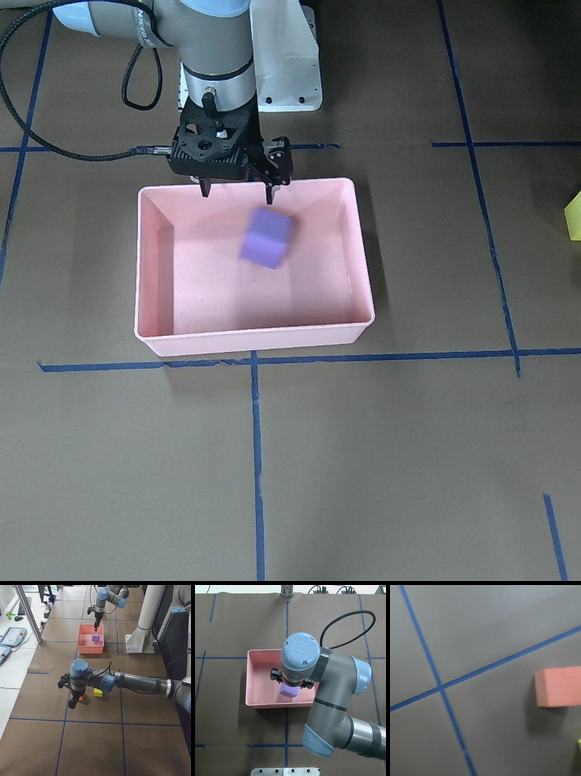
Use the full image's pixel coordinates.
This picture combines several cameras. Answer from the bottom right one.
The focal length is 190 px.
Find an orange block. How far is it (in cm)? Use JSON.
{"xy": [559, 686], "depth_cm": 31.5}
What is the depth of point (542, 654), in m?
0.376
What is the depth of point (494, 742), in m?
0.368
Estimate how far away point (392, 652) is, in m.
0.406
